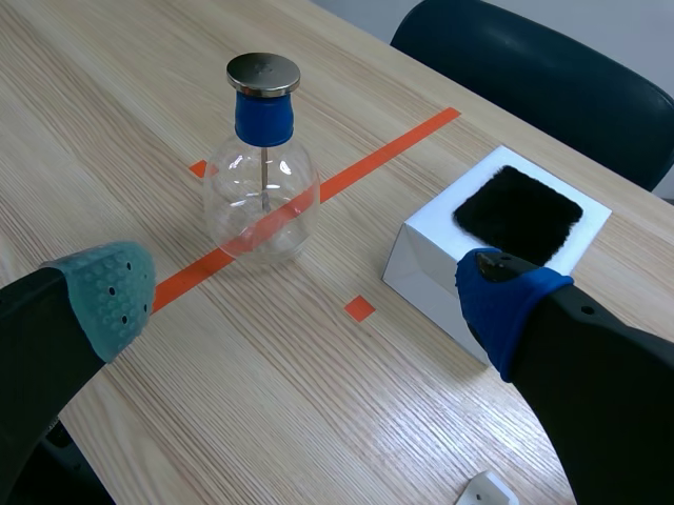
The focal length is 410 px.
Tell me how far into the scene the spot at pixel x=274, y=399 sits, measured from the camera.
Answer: 28.9 centimetres
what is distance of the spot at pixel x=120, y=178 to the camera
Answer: 39.3 centimetres
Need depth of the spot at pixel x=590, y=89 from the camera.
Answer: 55.7 centimetres
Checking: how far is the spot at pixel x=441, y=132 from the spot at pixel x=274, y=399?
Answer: 38.2 centimetres
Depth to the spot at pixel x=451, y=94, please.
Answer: 57.6 centimetres
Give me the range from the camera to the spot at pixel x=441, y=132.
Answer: 51.6 centimetres
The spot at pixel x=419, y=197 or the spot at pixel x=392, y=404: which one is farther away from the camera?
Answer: The spot at pixel x=419, y=197
